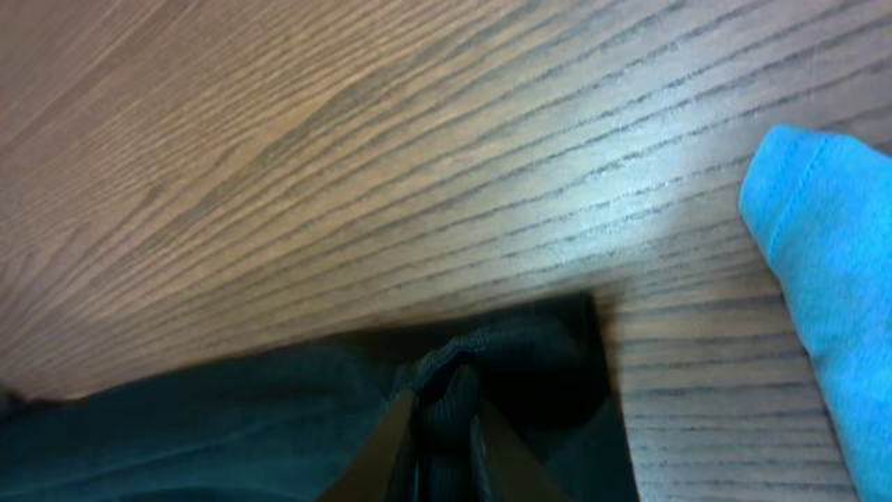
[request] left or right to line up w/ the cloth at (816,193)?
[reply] Right.
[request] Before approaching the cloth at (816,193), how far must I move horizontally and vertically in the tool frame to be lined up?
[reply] Right: 3.9 inches, up: 1.4 inches.
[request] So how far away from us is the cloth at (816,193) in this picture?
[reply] Around 4.7 inches.
